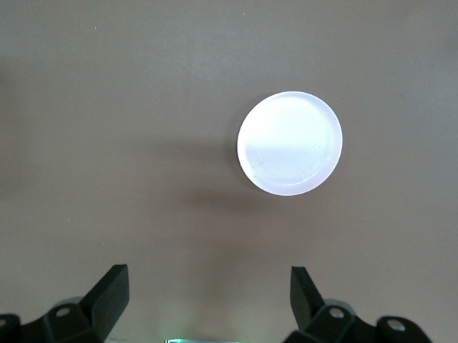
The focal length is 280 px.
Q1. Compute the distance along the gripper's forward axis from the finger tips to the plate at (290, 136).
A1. 34.5 centimetres forward.

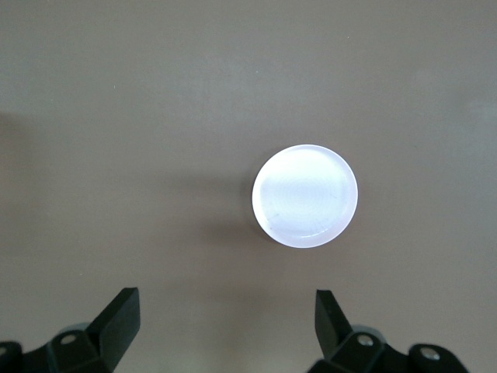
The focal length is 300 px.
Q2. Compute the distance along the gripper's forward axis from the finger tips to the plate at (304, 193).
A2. 37.9 centimetres forward.

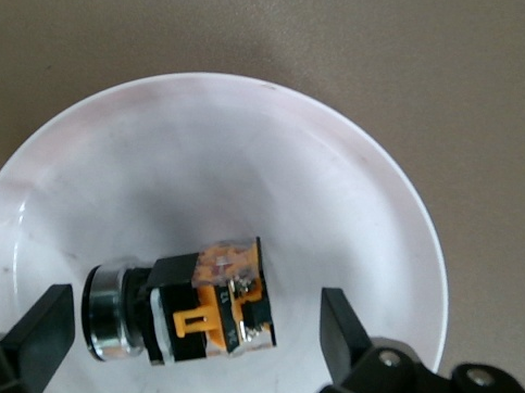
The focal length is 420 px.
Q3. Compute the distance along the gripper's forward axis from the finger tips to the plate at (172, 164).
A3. 0.9 centimetres forward.

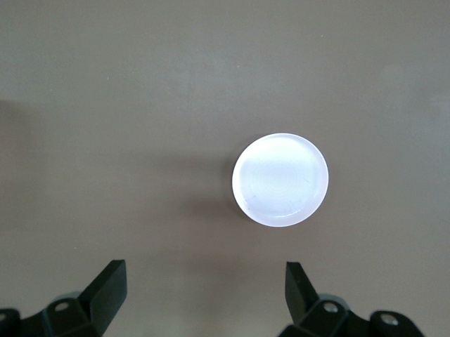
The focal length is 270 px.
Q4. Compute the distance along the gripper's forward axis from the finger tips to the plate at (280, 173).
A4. 37.4 centimetres forward.

